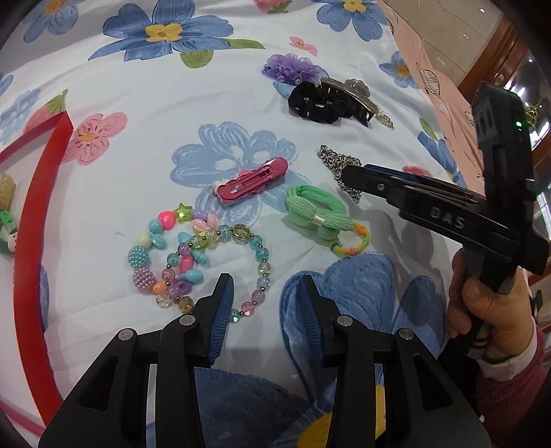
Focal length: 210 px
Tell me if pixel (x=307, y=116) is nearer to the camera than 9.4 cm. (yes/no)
no
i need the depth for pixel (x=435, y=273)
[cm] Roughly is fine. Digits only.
15
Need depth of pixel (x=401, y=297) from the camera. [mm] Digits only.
133
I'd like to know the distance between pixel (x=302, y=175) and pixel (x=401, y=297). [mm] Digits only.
129
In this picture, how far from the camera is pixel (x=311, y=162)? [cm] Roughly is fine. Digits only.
18
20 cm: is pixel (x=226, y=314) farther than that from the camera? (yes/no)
no
